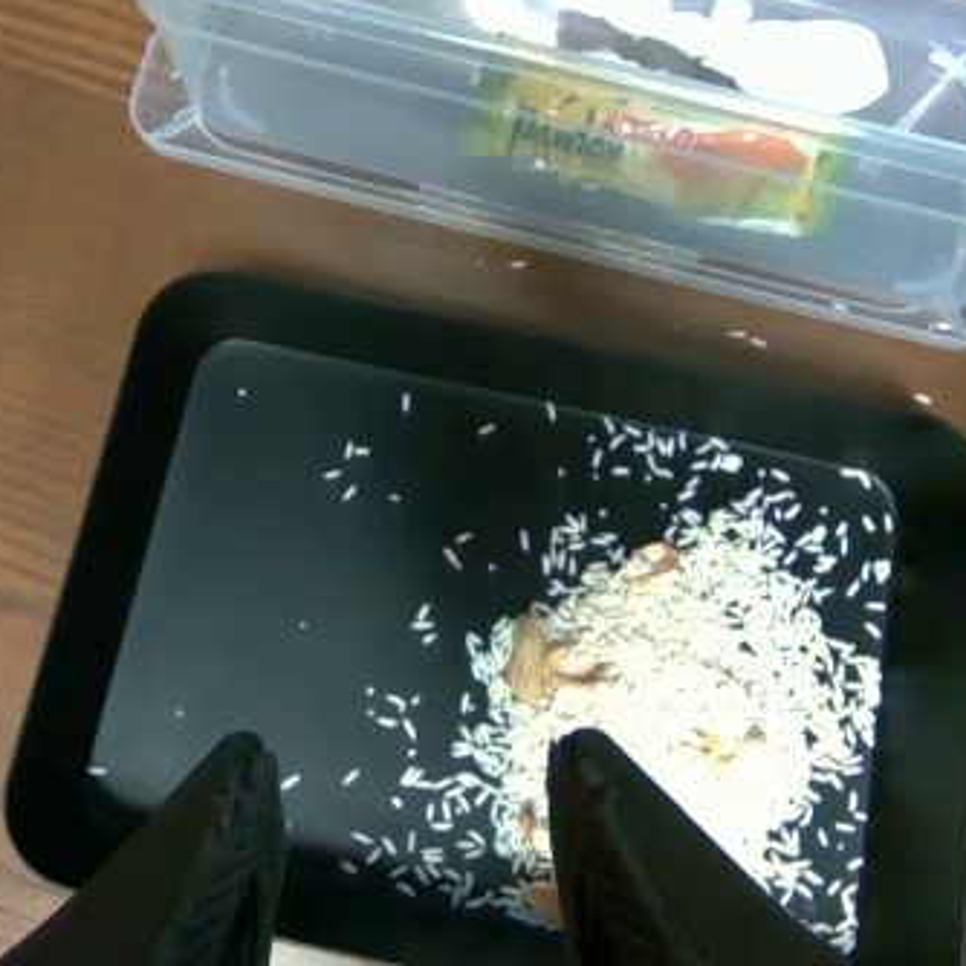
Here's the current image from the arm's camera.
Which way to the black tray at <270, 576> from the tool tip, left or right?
That's left.
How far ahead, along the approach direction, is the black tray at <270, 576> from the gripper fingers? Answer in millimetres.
I'd say 193 mm.
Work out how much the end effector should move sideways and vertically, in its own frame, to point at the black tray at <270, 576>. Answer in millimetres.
Go 44 mm to the left and 105 mm down.
